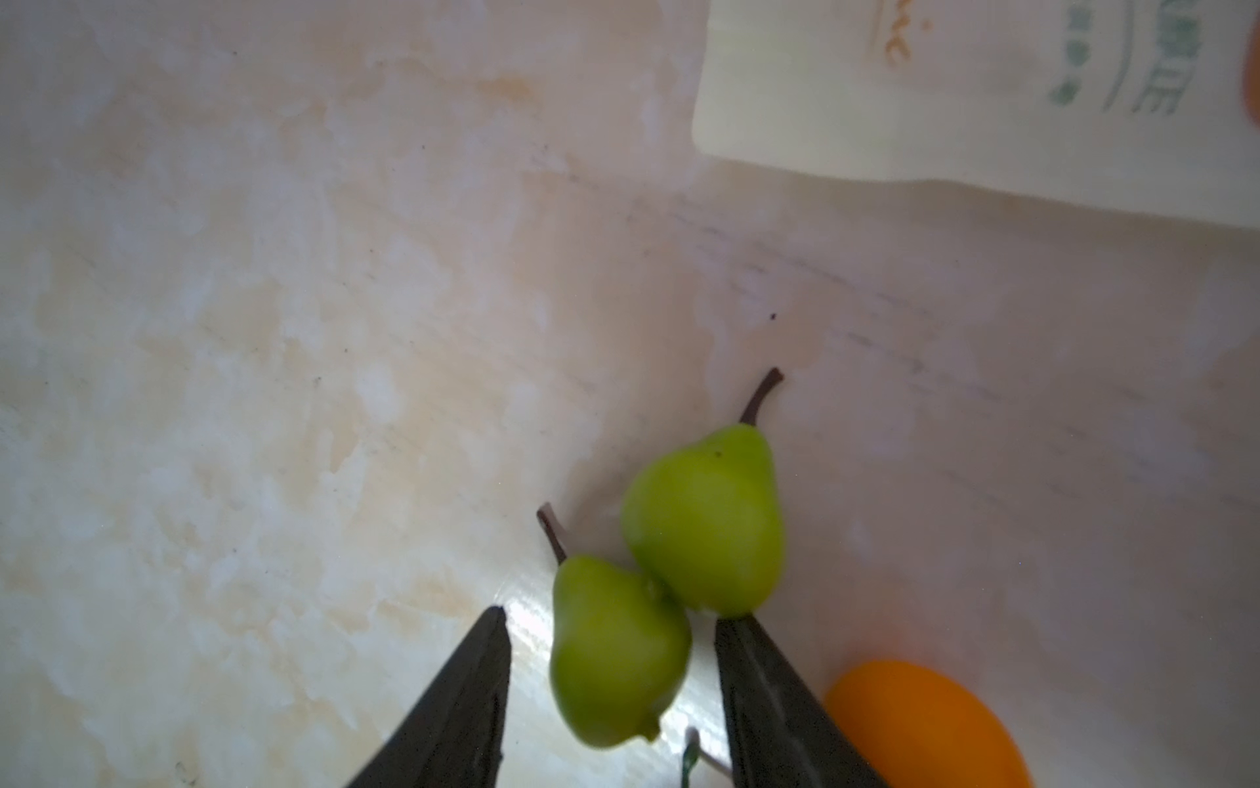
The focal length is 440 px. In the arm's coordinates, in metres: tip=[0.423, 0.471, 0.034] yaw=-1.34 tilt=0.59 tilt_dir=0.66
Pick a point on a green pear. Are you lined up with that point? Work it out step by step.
Green pear: pixel (623, 630)
Going straight down, the gripper lands at: (608, 627)
Offset right in the image ≈ 0.005 m
Offset up in the image ≈ 0.005 m
Image right, in the arm's axes = (cos(yaw), sin(yaw)) = (cos(-1.34), sin(-1.34)) = (0.229, -0.973)
Image up, in the arm's axes = (-sin(yaw), cos(yaw)) = (0.973, 0.229)
Move = offset right × image right + offset up × image up = 0.005 × (0.229, -0.973) + 0.005 × (0.973, 0.229) = (0.006, -0.004) m
Target = tip + move = (0.423, 0.471) + (0.006, -0.004) = (0.429, 0.467) m
Length of the move = √(0.006² + (-0.004)²) = 0.007 m
Lined up (within 0.02 m)? 0.007 < 0.02, so yes
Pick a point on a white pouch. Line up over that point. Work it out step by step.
White pouch: pixel (1091, 102)
Going straight down, the gripper lands at: (608, 627)
Offset right in the image ≈ 0.087 m
Offset up in the image ≈ 0.092 m
Image right, in the arm's axes = (cos(yaw), sin(yaw)) = (cos(-1.34), sin(-1.34)) = (0.229, -0.973)
Image up, in the arm's axes = (-sin(yaw), cos(yaw)) = (0.973, 0.229)
Move = offset right × image right + offset up × image up = 0.087 × (0.229, -0.973) + 0.092 × (0.973, 0.229) = (0.109, -0.064) m
Target = tip + move = (0.423, 0.471) + (0.109, -0.064) = (0.532, 0.407) m
Length of the move = √(0.109² + (-0.064)²) = 0.126 m
Lined up already (within 0.02 m)? 0.126 ≥ 0.02, so no
